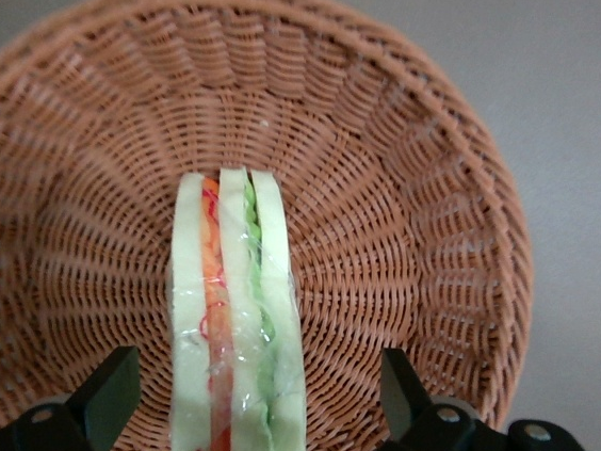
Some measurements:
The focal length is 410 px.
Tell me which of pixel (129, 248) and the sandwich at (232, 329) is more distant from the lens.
pixel (129, 248)
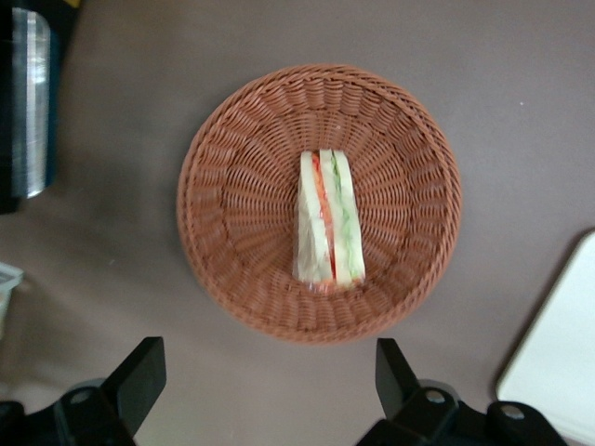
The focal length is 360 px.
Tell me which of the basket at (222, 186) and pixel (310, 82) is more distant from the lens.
basket at (222, 186)
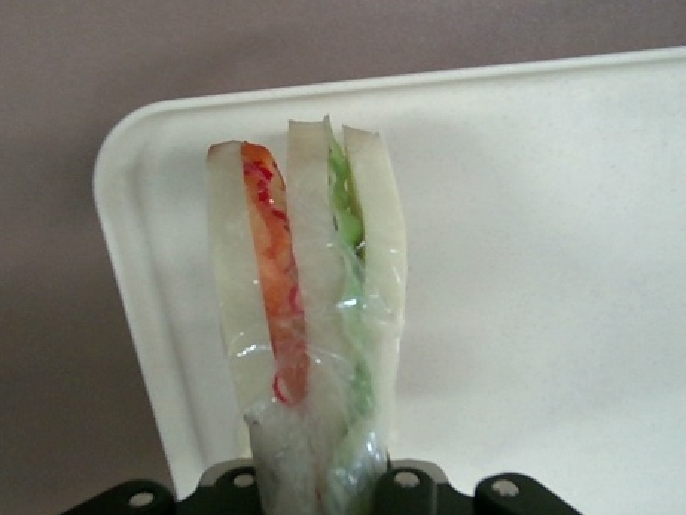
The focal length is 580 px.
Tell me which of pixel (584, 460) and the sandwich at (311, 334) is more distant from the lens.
pixel (584, 460)
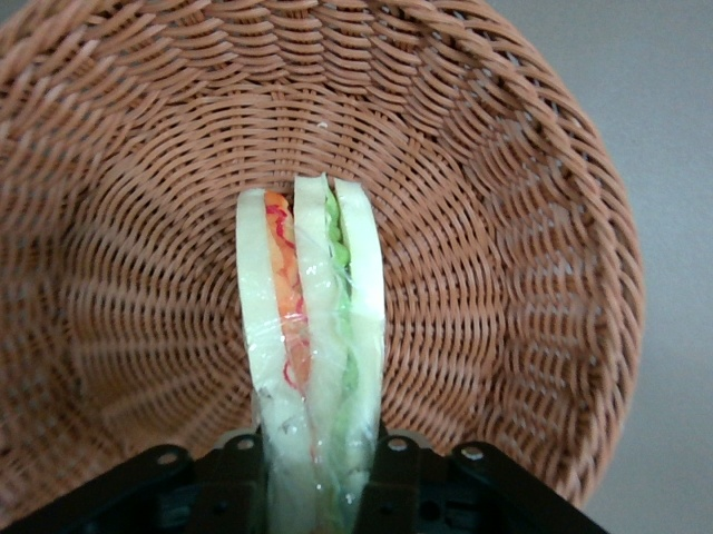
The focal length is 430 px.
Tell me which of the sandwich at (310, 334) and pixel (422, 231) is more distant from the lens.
pixel (422, 231)
